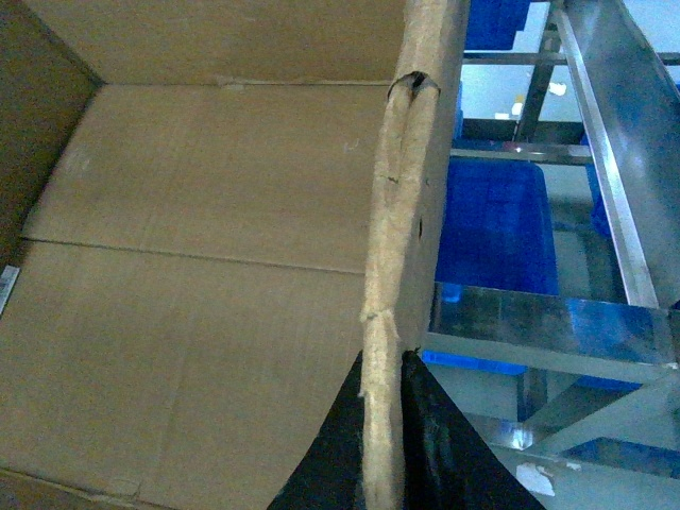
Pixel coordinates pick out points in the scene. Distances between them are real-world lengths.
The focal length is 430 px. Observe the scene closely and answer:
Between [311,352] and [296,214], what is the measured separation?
3.65 inches

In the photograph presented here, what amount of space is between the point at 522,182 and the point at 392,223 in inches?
32.15

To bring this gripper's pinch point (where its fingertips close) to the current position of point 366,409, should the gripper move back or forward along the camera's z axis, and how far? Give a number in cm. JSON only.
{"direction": "back", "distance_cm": 2.9}

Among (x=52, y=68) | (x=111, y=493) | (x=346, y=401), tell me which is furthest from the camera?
(x=52, y=68)

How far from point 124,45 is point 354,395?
34.7cm

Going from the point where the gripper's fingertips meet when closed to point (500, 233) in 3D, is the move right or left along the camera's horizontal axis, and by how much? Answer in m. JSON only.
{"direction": "right", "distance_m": 0.305}

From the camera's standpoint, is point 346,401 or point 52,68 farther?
point 52,68

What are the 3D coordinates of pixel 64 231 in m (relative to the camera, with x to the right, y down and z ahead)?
(-0.208, -0.024, 0.314)

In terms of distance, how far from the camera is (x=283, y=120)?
31.4cm

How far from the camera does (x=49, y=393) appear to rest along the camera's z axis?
0.887 feet

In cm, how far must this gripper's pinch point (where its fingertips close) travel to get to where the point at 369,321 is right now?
2.8

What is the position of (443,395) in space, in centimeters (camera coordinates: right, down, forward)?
(1.8, 2.5, 7.9)

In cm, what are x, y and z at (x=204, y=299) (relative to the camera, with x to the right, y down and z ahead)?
(-9.1, 2.3, 27.4)

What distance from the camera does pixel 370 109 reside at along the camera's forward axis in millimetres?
301

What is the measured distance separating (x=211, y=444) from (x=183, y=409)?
1.09 inches

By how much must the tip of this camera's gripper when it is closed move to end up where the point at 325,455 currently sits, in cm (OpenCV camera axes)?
(-1.2, 0.6, -3.7)

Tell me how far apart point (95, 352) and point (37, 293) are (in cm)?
6.9

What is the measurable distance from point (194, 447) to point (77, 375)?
0.10 metres

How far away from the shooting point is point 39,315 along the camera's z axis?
11.49 inches

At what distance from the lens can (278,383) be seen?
244mm

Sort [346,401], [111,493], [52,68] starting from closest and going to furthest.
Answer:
[346,401] → [111,493] → [52,68]

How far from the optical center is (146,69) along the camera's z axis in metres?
0.34

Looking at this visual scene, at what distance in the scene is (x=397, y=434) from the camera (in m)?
0.07

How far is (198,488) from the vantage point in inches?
9.21

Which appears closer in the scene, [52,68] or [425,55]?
[425,55]

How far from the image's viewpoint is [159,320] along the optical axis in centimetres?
27.4

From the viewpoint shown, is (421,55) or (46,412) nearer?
(421,55)
